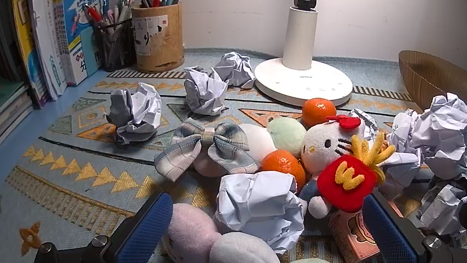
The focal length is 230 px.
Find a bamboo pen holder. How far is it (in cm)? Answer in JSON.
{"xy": [158, 26], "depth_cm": 32.3}
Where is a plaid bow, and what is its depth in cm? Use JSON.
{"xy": [228, 143], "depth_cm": 17.4}
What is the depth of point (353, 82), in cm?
38.8
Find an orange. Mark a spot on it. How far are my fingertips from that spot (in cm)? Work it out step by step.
Where the fingertips would meet: at (265, 186), depth ≈ 13.1 cm
Orange: at (281, 161), depth ≈ 17.1 cm
Ahead = object depth - fingertip depth = 17.1 - 13.1 = 4.0 cm
Right of the fingertips ≈ 1.2 cm
Down from the fingertips ≈ -0.9 cm
Straight-line distance = √(ahead² + right² + down²) = √(4.0² + 1.2² + (-0.9)²) = 4.3 cm
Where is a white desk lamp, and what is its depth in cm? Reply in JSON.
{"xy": [294, 79], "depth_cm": 33.3}
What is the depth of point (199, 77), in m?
0.250
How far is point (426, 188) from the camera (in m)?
0.194
